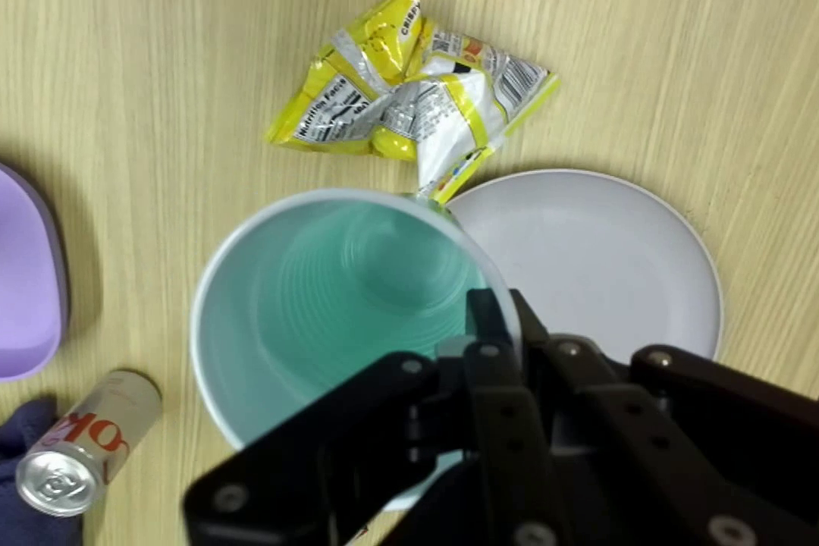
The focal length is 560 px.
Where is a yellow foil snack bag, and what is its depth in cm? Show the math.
Pixel: (416, 95)
Edge pixels: (317, 56), (493, 151)
Size in pixels = sqrt((493 - 317)**2 + (151 - 56)**2) = 200 px
True size ~ 12.1 cm
Distance from the camera = focal length * true size / size in pixels = 560 * 12.1 / 200 = 33.9 cm
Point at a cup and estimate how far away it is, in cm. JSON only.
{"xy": [342, 274], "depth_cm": 24.7}
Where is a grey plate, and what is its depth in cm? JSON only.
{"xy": [591, 245], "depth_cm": 40.7}
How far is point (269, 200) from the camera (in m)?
0.40
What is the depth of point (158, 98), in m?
0.38
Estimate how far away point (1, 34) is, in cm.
37.2
